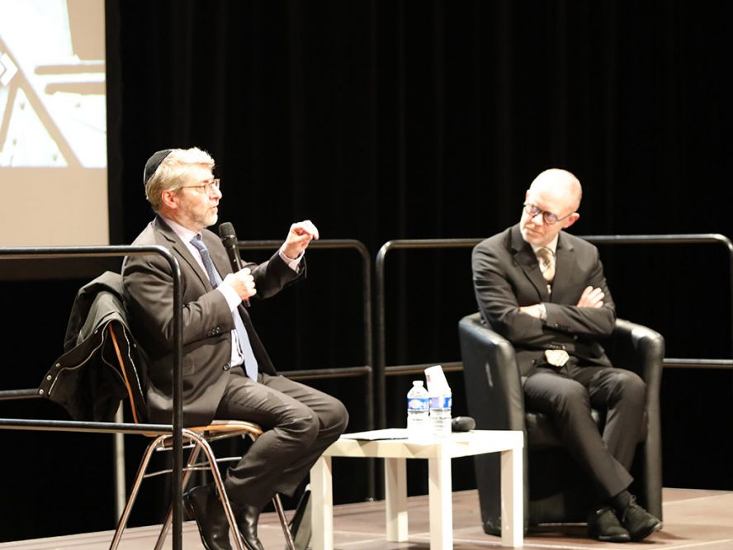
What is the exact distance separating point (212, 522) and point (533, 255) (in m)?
1.87

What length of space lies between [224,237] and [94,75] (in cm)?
316

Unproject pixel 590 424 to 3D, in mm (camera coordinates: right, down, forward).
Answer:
(638, 426, 8314)

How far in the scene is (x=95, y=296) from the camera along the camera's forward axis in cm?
734

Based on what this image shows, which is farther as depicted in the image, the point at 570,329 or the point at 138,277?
the point at 570,329

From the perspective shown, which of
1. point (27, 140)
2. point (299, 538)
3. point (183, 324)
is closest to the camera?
point (183, 324)

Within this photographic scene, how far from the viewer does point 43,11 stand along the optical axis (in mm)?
10459

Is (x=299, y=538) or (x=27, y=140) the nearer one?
(x=299, y=538)

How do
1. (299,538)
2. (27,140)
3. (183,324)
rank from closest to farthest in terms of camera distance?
(183,324) → (299,538) → (27,140)

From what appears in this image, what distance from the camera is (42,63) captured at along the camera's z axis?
10.5 meters

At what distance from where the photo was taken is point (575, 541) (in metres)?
8.29

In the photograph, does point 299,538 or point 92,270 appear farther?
point 92,270

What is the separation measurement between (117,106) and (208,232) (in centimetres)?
284

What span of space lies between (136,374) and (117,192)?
145 inches

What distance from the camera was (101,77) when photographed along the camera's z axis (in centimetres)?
1071

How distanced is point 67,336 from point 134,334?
0.17 metres

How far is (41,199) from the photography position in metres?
10.5

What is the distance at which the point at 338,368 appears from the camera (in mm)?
11086

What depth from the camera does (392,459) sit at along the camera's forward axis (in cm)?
846

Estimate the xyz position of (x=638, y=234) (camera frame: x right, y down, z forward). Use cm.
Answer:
(129, -19, 1383)

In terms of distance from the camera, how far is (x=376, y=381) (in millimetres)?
10235

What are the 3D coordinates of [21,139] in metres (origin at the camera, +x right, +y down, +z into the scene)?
(-1.22, -0.48, 10.38)

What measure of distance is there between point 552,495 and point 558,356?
1.36ft
